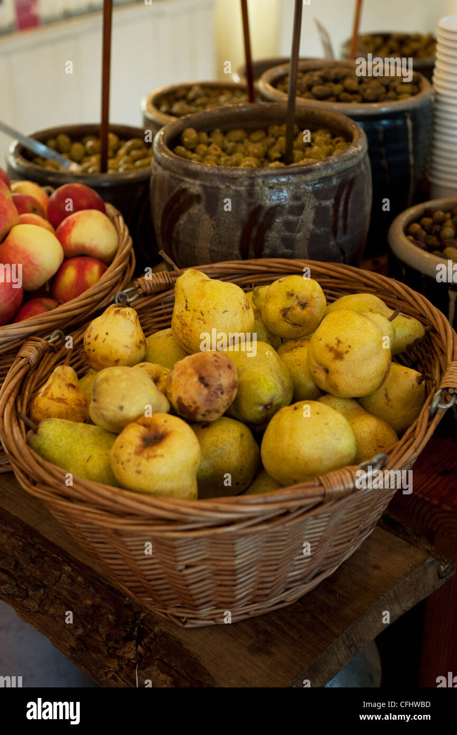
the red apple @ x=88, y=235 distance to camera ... 1143 millimeters.
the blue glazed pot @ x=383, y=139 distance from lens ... 1305 millimeters.
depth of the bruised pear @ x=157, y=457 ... 816 millimeters.
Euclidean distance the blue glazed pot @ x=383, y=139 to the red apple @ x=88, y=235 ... 419 millimeters.
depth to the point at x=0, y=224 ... 1107 millimeters.
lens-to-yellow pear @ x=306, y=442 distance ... 846 millimeters.
